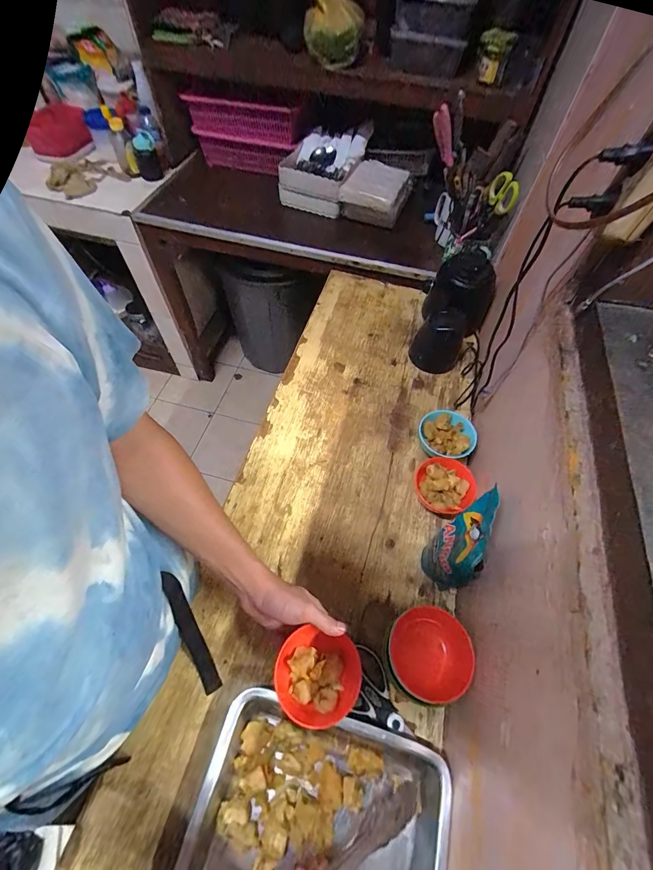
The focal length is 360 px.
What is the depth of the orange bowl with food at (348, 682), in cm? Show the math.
Edges: (309, 624), (309, 730)
Physical span ~ 13.8 cm
Apparent span = 730 - 624 = 106 px
Distance = focal length * physical span / apparent span = 360 * 13.8 / 106 = 46.9 cm
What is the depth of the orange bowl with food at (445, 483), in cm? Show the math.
Edges: (414, 487), (476, 487)
Physical span ~ 12.0 cm
Apparent span = 476 - 414 = 62 px
Distance = focal length * physical span / apparent span = 360 * 12.0 / 62 = 69.7 cm
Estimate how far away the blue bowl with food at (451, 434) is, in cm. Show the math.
Edges: (417, 434), (477, 434)
Physical span ~ 12.3 cm
Apparent span = 477 - 417 = 60 px
Distance = focal length * physical span / apparent span = 360 * 12.3 / 60 = 73.8 cm
